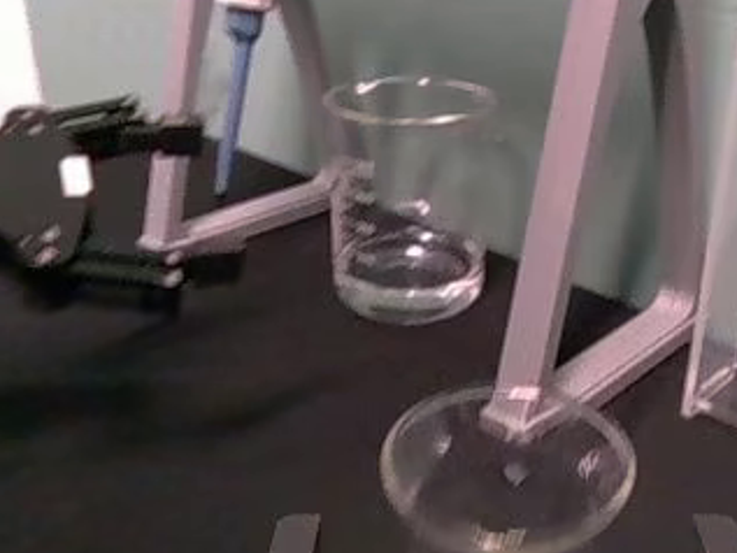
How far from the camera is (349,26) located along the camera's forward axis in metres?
0.631

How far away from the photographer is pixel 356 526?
0.360m

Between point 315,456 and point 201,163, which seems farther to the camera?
point 201,163

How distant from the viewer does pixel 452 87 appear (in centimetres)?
52.0

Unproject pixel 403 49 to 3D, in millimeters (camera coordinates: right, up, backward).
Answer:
(24, 149, -600)

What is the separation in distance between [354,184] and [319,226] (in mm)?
152

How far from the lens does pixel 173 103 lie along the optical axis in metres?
0.549

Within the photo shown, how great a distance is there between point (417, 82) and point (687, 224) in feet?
0.580

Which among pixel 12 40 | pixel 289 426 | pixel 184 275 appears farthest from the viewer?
pixel 12 40

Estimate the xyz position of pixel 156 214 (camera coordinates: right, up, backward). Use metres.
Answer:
(-0.127, 0.038, -0.570)

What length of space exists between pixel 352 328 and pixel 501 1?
209 mm

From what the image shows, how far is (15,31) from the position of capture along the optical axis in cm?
102.0

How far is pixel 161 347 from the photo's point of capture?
486 millimetres

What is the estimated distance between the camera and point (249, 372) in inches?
18.14

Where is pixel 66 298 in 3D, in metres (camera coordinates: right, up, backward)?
(-0.105, -0.008, -0.334)

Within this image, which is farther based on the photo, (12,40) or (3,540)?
(12,40)

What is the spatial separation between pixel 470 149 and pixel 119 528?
0.798 ft

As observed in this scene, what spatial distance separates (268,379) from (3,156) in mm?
166

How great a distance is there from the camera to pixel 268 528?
0.361 meters

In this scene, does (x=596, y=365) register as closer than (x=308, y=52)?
Yes

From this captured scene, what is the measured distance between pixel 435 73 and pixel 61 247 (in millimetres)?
321

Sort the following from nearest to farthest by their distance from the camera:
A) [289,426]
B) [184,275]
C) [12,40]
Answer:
[184,275]
[289,426]
[12,40]

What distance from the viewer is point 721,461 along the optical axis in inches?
15.18
